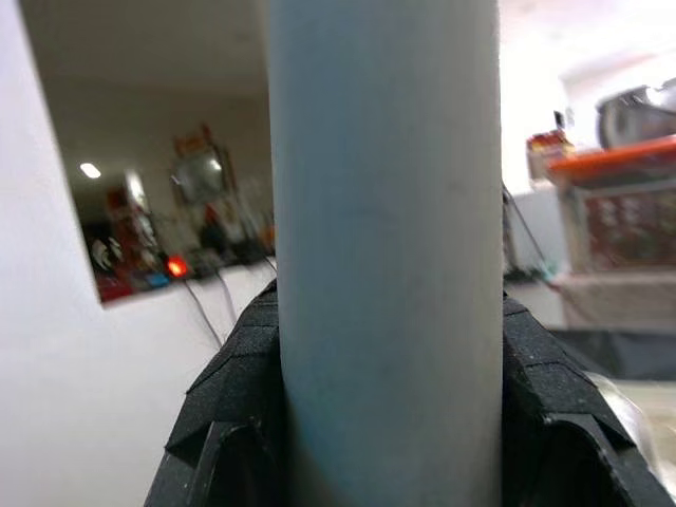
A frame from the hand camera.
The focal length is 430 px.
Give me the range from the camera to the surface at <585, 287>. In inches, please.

39.1 in

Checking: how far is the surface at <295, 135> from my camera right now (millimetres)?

61 mm

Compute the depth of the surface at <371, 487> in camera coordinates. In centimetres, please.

6.1 cm

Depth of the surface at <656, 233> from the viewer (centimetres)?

92.1 cm

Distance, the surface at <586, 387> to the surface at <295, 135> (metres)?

0.057 m

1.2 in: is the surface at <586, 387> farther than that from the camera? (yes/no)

yes

